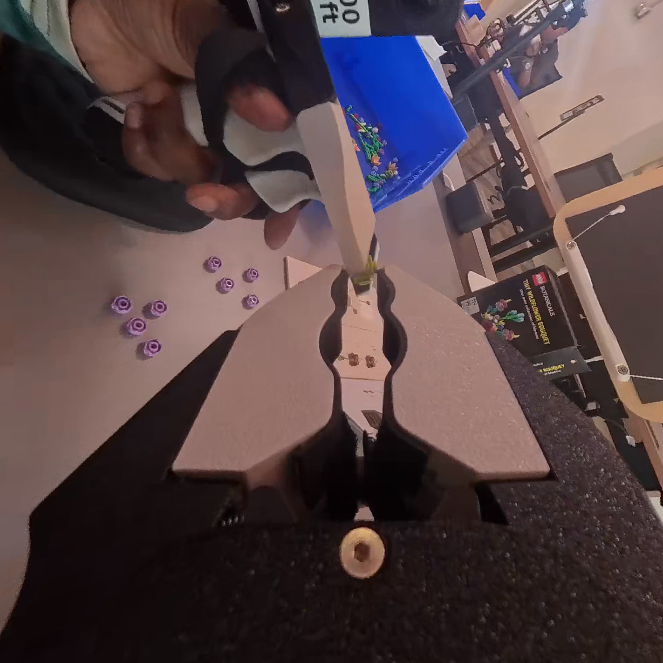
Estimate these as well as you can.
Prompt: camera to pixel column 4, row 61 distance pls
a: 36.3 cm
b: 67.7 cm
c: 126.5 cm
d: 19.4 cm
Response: d

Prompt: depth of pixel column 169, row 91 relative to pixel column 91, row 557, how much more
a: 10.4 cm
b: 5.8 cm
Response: a

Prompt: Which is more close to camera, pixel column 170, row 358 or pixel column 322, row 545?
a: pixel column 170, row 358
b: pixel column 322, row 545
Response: b

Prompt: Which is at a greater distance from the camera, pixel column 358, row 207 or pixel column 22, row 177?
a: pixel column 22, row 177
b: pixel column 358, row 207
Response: a

